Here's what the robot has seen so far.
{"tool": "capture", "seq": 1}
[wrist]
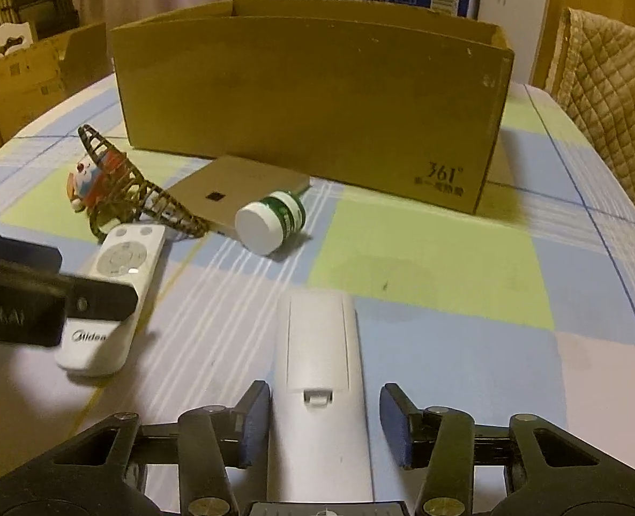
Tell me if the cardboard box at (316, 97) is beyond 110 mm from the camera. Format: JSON {"answer": true}
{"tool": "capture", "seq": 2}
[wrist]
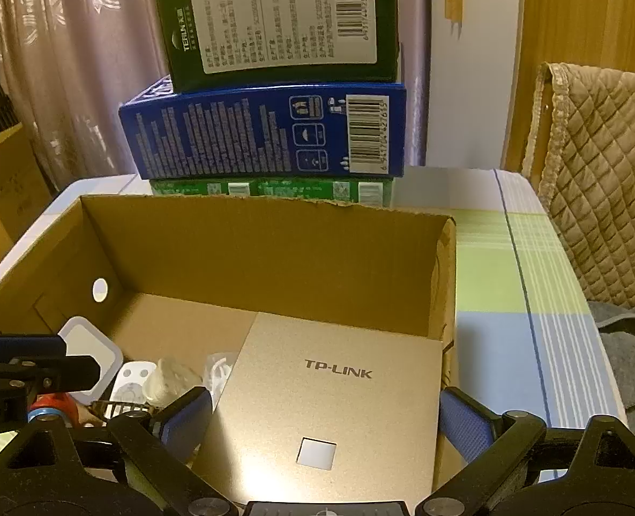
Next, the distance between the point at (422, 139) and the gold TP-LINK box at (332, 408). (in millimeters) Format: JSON {"answer_mm": 1350}
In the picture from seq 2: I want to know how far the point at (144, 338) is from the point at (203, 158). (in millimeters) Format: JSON {"answer_mm": 187}
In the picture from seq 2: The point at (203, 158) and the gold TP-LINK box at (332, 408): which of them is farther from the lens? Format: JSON {"answer": "point at (203, 158)"}
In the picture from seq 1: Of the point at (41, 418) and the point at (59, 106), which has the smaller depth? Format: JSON {"answer": "point at (41, 418)"}
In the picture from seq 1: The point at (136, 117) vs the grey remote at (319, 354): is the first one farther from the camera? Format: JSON {"answer": true}
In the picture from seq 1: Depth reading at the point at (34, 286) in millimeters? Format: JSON {"answer_mm": 110}
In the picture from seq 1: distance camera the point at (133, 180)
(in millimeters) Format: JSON {"answer_mm": 249}
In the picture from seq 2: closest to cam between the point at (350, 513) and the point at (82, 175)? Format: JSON {"answer": "point at (350, 513)"}
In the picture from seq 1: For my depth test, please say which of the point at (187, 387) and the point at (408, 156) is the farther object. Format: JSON {"answer": "point at (408, 156)"}
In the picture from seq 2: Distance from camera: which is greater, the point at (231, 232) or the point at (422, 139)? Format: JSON {"answer": "point at (422, 139)"}
